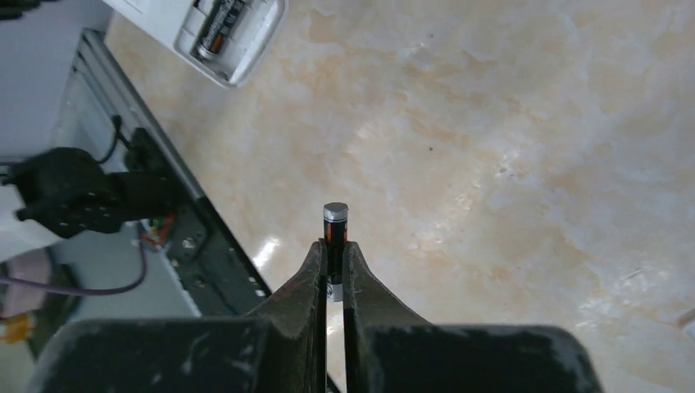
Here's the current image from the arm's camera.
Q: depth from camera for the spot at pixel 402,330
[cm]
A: Approx. 3.4 centimetres.
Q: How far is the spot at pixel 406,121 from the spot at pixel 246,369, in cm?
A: Approx. 27.8 centimetres.
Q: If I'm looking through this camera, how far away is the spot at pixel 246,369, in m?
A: Approx. 0.031 metres.
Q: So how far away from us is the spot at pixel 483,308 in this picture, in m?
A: Approx. 0.276 metres.
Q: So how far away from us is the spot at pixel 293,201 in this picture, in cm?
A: Approx. 36.6 centimetres.
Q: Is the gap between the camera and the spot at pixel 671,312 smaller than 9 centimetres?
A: No.
